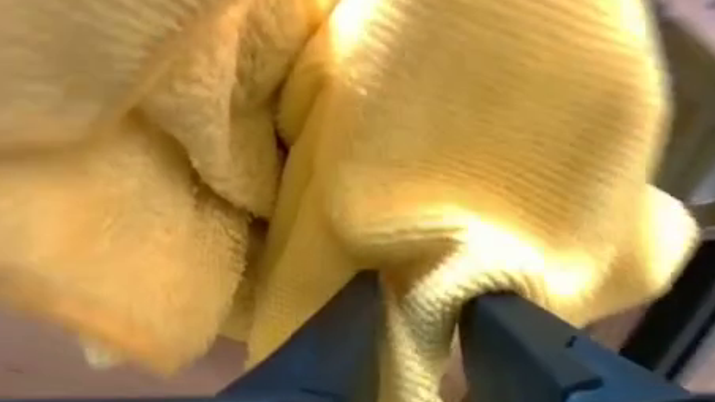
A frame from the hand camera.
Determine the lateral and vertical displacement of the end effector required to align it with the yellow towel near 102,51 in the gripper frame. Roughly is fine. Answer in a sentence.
The planar move that aligns the end effector with the yellow towel near 102,51 is 6 cm to the left and 5 cm up.
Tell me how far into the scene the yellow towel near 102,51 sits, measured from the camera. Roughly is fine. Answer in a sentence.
The z-distance from the camera to the yellow towel near 102,51 is 9 cm.
